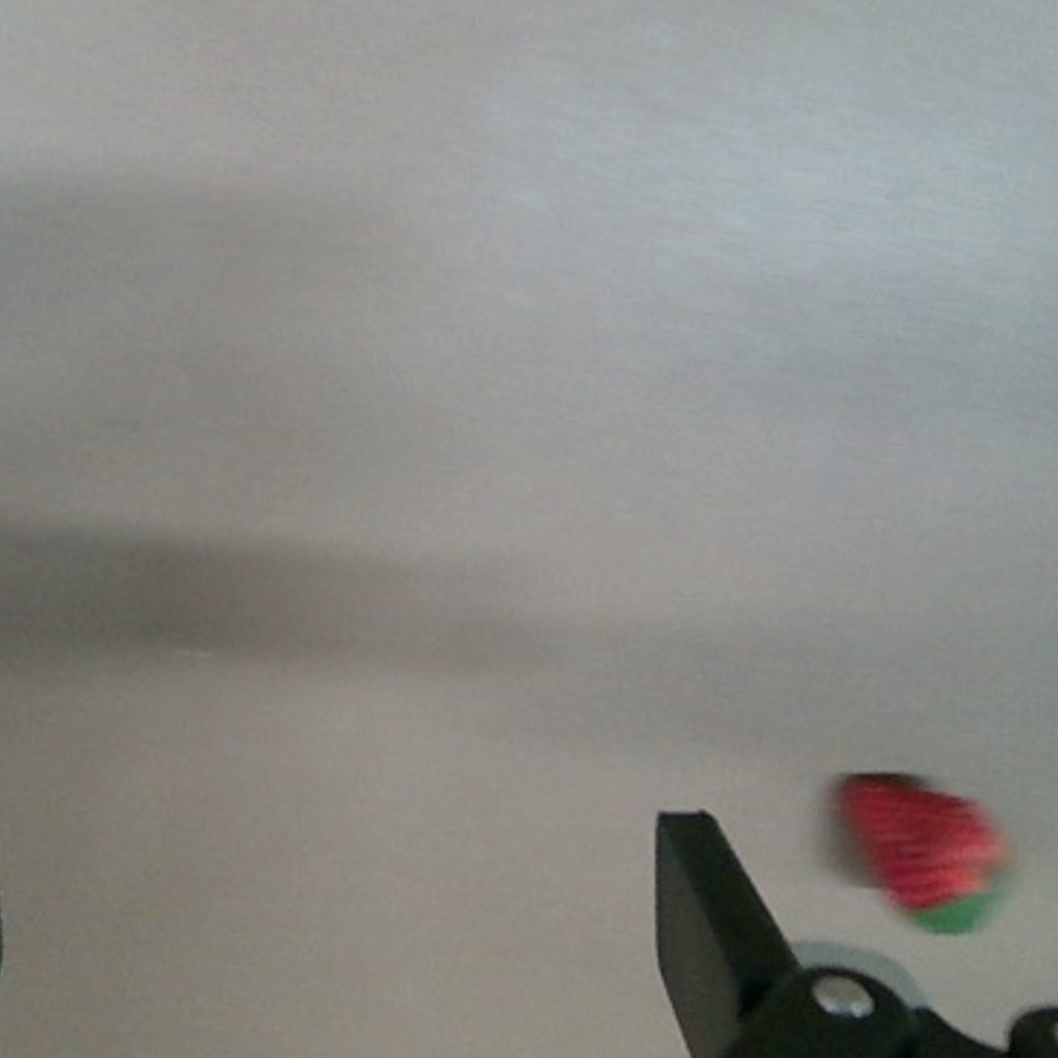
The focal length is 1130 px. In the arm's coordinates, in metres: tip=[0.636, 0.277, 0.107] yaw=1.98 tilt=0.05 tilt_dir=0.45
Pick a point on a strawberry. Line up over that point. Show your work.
Strawberry: pixel (920, 847)
Going straight down, the gripper lands at: (350, 599)
Gap right in the image ~ 0.135 m
Gap up in the image ~ -0.058 m
Image right, in the arm's axes = (cos(yaw), sin(yaw)) = (cos(1.98), sin(1.98)) = (-0.398, 0.917)
Image up, in the arm's axes = (-sin(yaw), cos(yaw)) = (-0.917, -0.398)
Move = gap right * image right + gap up * image up = 0.135 * (-0.398, 0.917) + (-0.058) * (-0.917, -0.398) = (-0.001, 0.147) m
Goal = tip + move = (0.636, 0.277) + (-0.001, 0.147) = (0.635, 0.424) m
Distance to move = sqrt((-0.001)**2 + 0.147**2) = 0.147 m
Lined up before moving (within 0.02 m)? 0.147 >= 0.02, so no
